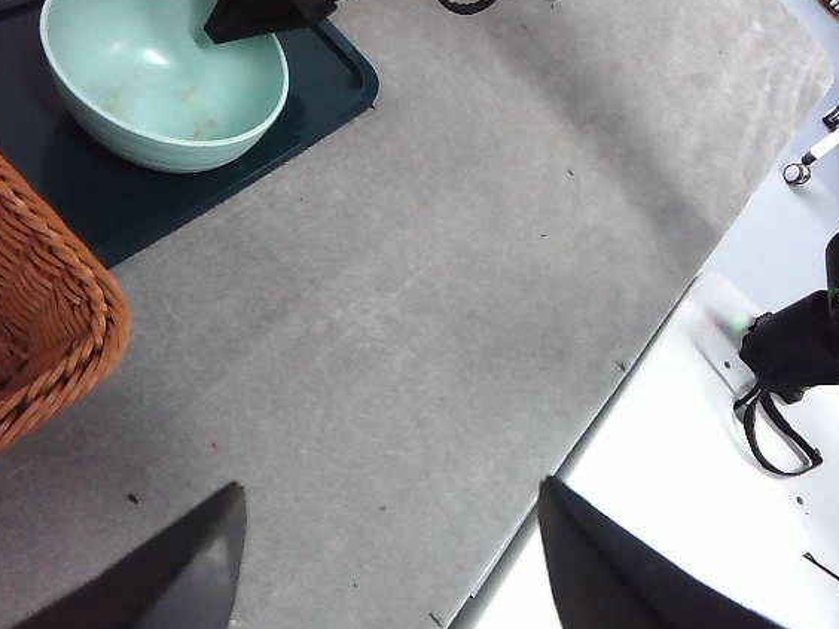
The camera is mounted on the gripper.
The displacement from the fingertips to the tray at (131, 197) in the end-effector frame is 14.3 cm left, 1.4 cm up and 26.4 cm forward.
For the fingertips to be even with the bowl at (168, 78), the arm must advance 32.4 cm.
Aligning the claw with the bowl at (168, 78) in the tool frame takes 13.4 cm left and 7.4 cm up.
